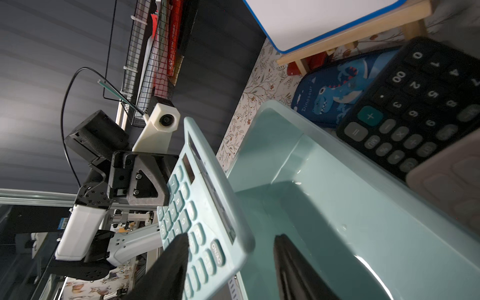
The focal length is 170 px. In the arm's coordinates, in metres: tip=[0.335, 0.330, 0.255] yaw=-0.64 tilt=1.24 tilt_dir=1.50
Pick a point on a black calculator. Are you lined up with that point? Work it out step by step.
Black calculator: pixel (415, 110)
Spot straight below the gripper: (252, 242)
Error right in the picture ≈ 0.072 m
Error up in the picture ≈ 0.116 m
Picture right, in the arm's axes = (cos(yaw), sin(yaw)) = (cos(-0.64), sin(-0.64)) = (0.802, -0.597)
Picture up, in the arm's axes = (-sin(yaw), cos(yaw)) = (0.597, 0.802)
Move = error right × picture right + error up × picture up = 0.072 × (0.802, -0.597) + 0.116 × (0.597, 0.802) = (0.127, 0.050) m
Goal = tip + move = (0.335, 0.330) + (0.127, 0.050) = (0.462, 0.380) m
Length of the move = √(0.127² + 0.050²) = 0.136 m
Lined up (within 0.02 m)? 0.136 ≥ 0.02, so no
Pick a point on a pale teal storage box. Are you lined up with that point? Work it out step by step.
Pale teal storage box: pixel (384, 247)
Spot straight below the gripper: (252, 242)
Error right in the picture ≈ -0.015 m, after correcting for the viewing angle (in raw pixels, the point is right of the landing spot)
Error up in the picture ≈ -0.006 m
Picture right, in the arm's axes = (cos(yaw), sin(yaw)) = (cos(-0.64), sin(-0.64)) = (0.802, -0.597)
Picture up, in the arm's axes = (-sin(yaw), cos(yaw)) = (0.597, 0.802)
Move = error right × picture right + error up × picture up = -0.015 × (0.802, -0.597) + (-0.006) × (0.597, 0.802) = (-0.016, 0.004) m
Goal = tip + move = (0.335, 0.330) + (-0.016, 0.004) = (0.319, 0.334) m
Length of the move = √((-0.016)² + 0.004²) = 0.016 m
Lined up (within 0.02 m)? 0.016 < 0.02, so yes
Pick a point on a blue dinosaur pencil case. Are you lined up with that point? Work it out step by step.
Blue dinosaur pencil case: pixel (330, 88)
Spot straight below the gripper: (252, 242)
Error right in the picture ≈ -0.004 m
Error up in the picture ≈ 0.218 m
Picture right, in the arm's axes = (cos(yaw), sin(yaw)) = (cos(-0.64), sin(-0.64)) = (0.802, -0.597)
Picture up, in the arm's axes = (-sin(yaw), cos(yaw)) = (0.597, 0.802)
Move = error right × picture right + error up × picture up = -0.004 × (0.802, -0.597) + 0.218 × (0.597, 0.802) = (0.127, 0.177) m
Goal = tip + move = (0.335, 0.330) + (0.127, 0.177) = (0.462, 0.507) m
Length of the move = √(0.127² + 0.177²) = 0.218 m
Lined up (within 0.02 m)? 0.218 ≥ 0.02, so no
